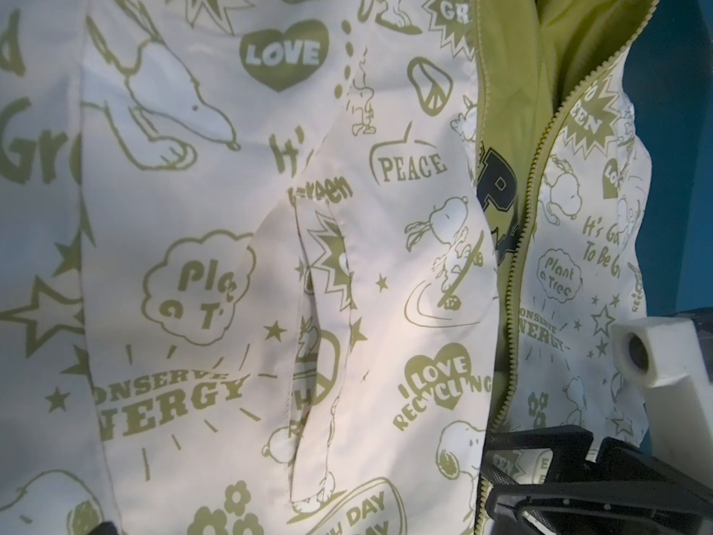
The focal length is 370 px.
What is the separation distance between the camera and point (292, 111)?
12.6cm

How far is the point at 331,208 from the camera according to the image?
0.16m

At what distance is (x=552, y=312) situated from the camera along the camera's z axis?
0.31 metres

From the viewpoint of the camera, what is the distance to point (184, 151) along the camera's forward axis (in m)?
0.10

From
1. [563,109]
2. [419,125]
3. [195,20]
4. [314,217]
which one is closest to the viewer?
[195,20]

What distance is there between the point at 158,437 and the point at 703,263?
83.6 centimetres

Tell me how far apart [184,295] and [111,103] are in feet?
0.16

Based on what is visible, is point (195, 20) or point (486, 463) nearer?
point (195, 20)

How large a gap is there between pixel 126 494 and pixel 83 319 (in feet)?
0.19

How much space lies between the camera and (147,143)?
97 mm

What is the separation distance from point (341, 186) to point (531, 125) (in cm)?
18.2

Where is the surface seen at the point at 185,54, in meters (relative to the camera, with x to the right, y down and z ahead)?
(-0.052, -0.058, 0.112)

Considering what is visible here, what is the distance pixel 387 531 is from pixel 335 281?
11.9 centimetres

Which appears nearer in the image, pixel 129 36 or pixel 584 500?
pixel 129 36

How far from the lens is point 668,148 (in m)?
0.56

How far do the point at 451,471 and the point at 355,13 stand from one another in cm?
18.6

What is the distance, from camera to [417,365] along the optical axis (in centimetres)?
18.9

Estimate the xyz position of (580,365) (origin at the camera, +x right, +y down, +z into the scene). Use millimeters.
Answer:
(181, 78, 327)

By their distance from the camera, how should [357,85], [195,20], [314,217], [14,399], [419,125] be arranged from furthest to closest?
[419,125]
[357,85]
[314,217]
[195,20]
[14,399]

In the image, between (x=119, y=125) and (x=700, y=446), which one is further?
(x=700, y=446)

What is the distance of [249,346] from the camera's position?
132mm

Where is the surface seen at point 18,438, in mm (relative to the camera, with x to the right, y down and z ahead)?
(-91, 42, 82)

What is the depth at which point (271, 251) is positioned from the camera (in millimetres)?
133
